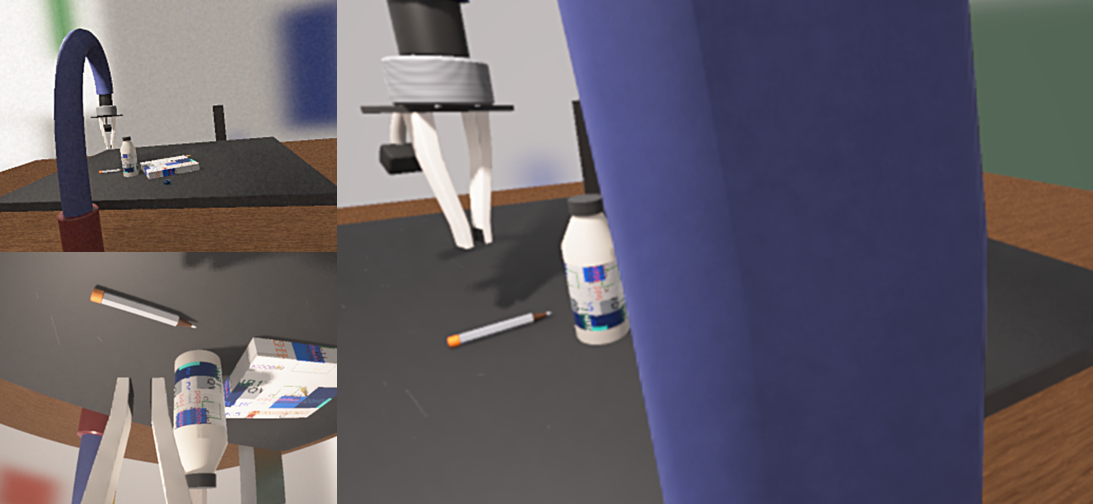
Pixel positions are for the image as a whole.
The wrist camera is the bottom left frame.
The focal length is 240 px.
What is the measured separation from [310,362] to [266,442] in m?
0.437

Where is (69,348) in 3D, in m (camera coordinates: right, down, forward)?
(-0.115, -0.032, 0.262)

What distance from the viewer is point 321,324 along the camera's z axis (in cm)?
21.5

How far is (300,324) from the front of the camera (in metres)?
0.217

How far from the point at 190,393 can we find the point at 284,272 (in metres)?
0.140

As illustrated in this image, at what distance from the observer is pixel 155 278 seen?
0.177 metres

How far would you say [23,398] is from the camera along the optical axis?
7.877 feet

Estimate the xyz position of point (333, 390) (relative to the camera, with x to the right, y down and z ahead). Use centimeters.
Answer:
(23.5, 2.4, 29.3)

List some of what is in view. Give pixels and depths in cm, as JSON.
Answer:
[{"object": "box", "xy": [284, 376], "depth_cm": 25.7}, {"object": "pencil", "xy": [138, 308], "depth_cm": 19.5}, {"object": "bottle", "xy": [200, 416], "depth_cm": 22.1}]

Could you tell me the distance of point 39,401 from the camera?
2.435 metres

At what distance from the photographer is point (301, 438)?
0.611 metres

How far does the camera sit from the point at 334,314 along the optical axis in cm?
20.1

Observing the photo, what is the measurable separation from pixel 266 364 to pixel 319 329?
0.072 m

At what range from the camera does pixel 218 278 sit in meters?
0.176

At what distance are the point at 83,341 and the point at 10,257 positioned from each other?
12.0cm
